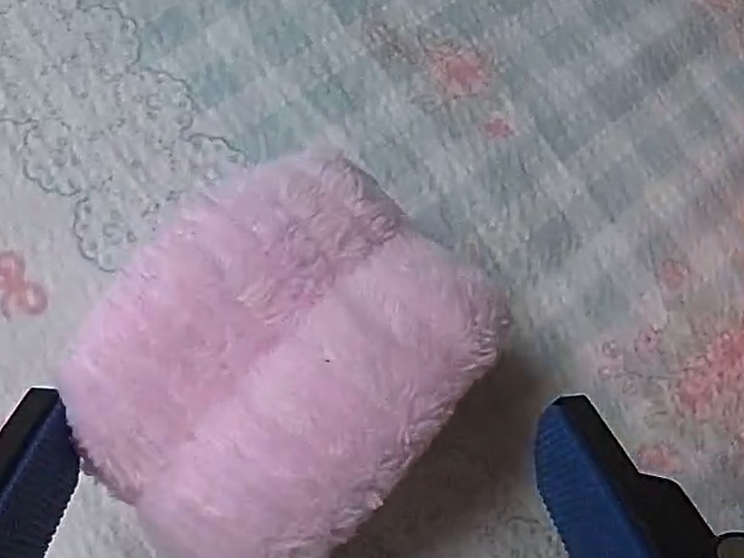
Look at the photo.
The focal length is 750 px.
Input: Panning which way, right or left, would be a mistake if you want the pink plush centred in the shot?
Options: right | left
Output: right
Input: Sliding the camera sideways to get the pink plush out of the shot quickest, which way should it move, left or right?
Options: right | left
Output: right
